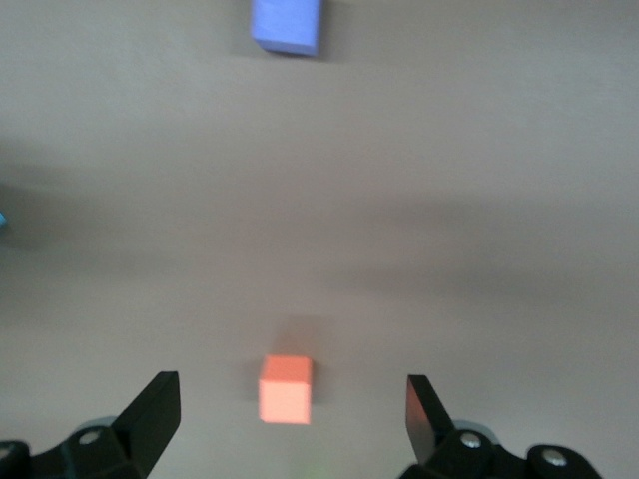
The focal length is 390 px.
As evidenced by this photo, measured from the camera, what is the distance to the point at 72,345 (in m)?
0.542

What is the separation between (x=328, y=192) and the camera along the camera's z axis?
47.5 cm

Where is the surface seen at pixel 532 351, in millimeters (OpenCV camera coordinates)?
(297, 157, 542)

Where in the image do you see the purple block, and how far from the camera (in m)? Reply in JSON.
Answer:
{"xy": [288, 24], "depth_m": 0.363}

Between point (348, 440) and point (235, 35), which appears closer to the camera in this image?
point (235, 35)

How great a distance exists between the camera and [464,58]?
16.92 inches

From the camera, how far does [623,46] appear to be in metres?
0.425

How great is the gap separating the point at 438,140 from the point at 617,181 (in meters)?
0.229

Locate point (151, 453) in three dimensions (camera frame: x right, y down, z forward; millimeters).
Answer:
(-56, 70, 125)

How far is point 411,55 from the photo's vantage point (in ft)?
1.407

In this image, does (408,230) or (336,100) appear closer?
(336,100)

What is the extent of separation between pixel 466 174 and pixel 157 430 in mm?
435

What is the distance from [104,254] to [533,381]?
0.623 metres

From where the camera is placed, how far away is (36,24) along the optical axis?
42.0cm

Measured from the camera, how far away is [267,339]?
0.538m

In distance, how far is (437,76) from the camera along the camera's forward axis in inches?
17.13

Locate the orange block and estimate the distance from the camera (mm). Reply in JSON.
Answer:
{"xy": [287, 387], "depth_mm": 494}

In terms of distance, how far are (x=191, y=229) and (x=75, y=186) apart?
0.491 feet

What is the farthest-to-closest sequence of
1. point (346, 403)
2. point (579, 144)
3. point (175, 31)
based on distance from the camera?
point (346, 403) → point (579, 144) → point (175, 31)
